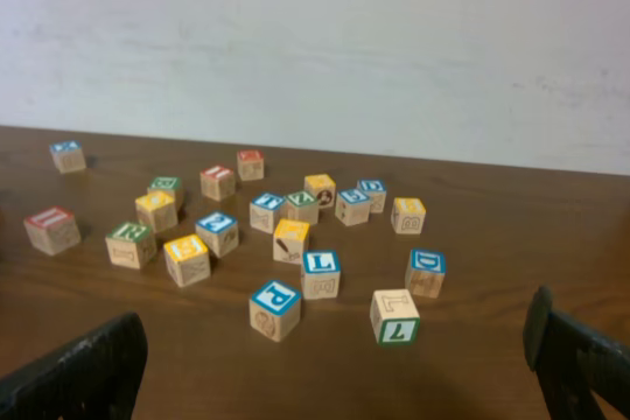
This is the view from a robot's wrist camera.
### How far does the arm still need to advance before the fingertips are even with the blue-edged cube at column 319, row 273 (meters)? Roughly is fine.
0.20 m

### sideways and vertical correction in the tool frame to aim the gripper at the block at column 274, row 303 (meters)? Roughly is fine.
0.04 m left / 0.11 m down

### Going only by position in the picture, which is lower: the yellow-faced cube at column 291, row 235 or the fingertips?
the fingertips

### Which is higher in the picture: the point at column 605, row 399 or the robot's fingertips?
the robot's fingertips

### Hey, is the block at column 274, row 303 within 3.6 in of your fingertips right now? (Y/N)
N

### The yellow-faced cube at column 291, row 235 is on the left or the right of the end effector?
left

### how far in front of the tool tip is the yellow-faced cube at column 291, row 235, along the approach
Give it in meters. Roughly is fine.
0.25 m

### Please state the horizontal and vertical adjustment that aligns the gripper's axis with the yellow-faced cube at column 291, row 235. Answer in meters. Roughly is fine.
0.04 m left / 0.10 m down

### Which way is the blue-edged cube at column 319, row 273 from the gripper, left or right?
left

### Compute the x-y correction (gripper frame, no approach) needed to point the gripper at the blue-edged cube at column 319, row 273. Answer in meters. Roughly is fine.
0.01 m left / 0.11 m down

